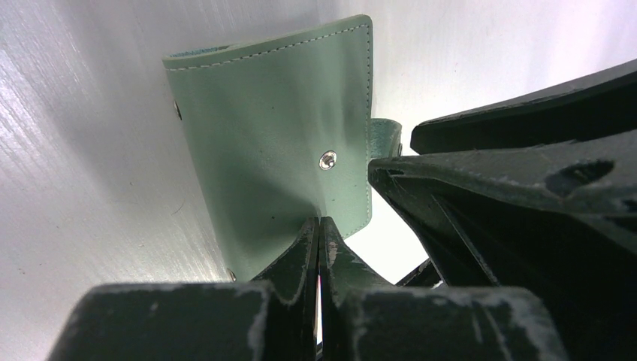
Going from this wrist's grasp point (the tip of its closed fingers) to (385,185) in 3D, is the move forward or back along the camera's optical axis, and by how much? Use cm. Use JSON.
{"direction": "back", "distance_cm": 3.2}

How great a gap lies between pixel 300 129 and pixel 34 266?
97 mm

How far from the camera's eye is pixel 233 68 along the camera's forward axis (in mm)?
98

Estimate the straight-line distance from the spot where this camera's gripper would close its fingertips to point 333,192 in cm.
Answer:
1.6

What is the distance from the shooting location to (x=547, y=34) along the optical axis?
236 millimetres

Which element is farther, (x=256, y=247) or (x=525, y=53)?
(x=525, y=53)

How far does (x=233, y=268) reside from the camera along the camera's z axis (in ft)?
0.441

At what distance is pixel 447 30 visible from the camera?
172 mm

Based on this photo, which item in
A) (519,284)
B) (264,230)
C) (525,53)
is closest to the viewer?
(519,284)

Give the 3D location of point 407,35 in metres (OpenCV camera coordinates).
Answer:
(0.041, -0.071, 0.157)

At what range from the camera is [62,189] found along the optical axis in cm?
9.9

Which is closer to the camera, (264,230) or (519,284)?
(519,284)

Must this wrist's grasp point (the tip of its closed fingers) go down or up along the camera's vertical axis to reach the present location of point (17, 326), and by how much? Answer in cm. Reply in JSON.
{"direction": "down", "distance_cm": 2.9}

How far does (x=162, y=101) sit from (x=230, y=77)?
2.6 cm

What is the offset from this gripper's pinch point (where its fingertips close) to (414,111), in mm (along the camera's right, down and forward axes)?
(53, -58, 32)

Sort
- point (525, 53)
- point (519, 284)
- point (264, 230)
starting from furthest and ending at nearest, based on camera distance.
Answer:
point (525, 53) > point (264, 230) > point (519, 284)

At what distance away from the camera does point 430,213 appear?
0.103 meters

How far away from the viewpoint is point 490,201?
79mm

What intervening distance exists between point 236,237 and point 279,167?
0.105ft

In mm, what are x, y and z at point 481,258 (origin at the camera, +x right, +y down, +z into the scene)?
(42, 20, 86)

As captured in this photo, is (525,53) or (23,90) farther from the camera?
(525,53)

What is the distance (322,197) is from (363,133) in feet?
0.110

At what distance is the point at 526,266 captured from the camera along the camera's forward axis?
79 millimetres

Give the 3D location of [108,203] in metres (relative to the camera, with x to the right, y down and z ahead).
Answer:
(-0.072, 0.007, 0.107)

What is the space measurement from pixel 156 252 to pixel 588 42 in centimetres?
36.9

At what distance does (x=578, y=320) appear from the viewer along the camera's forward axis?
7.0cm
